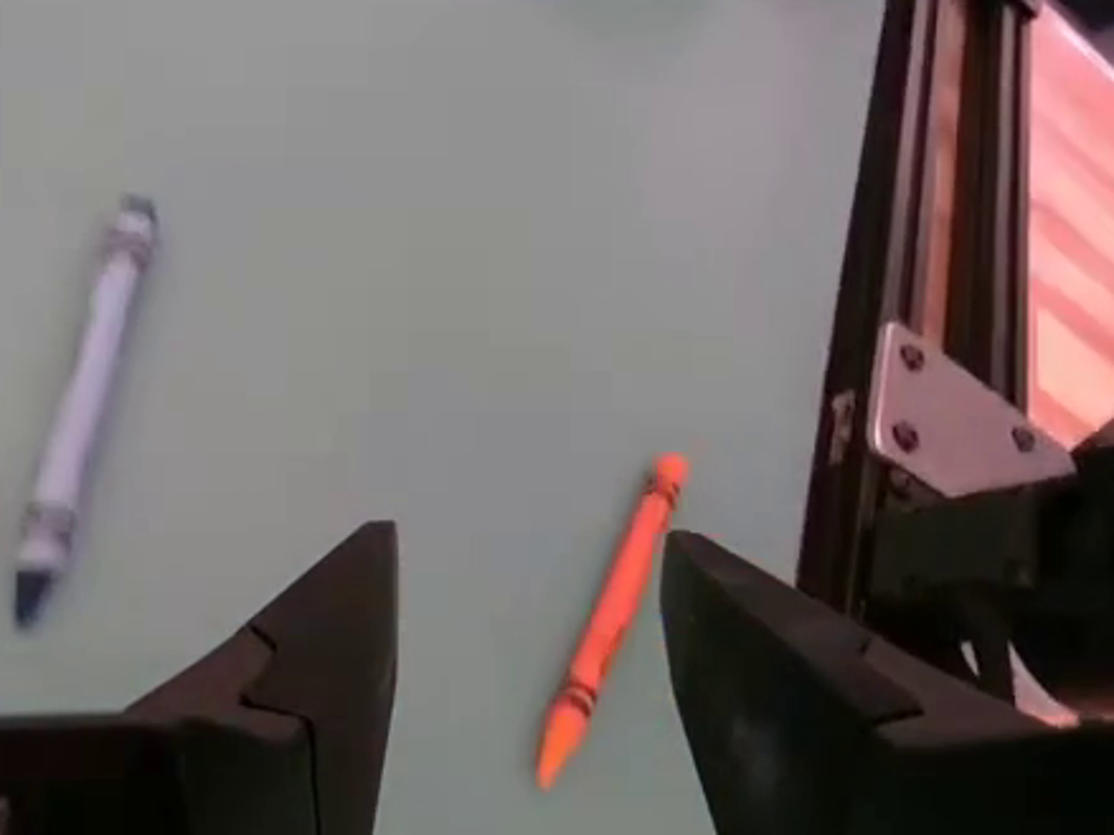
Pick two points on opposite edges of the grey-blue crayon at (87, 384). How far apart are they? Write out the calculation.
Actual size ≈ 9.2 cm
Edges: (22, 628), (139, 197)
Apparent size = √((139 - 22)² + (628 - 197)²) = 447 px
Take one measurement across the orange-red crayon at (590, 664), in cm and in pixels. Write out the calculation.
Actual size ≈ 8.6 cm
Edges: (541, 785), (678, 454)
Apparent size = √((678 - 541)² + (785 - 454)²) = 358 px
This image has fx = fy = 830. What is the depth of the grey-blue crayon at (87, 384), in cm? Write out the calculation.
Depth = focal length × actual size / apparent size = 830 × 9.2 / 447 = 17.1 cm
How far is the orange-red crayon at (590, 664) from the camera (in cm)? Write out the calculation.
Depth = focal length × actual size / apparent size = 830 × 8.6 / 358 = 19.9 cm
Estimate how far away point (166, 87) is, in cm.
19.2
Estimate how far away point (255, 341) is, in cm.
18.0
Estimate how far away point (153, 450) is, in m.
0.165
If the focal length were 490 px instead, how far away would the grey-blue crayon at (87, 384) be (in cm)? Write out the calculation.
Depth = focal length × actual size / apparent size = 490 × 9.2 / 447 = 10.1 cm
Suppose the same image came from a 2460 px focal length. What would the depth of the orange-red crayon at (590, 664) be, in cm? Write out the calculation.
Depth = focal length × actual size / apparent size = 2460 × 8.6 / 358 = 59.1 cm
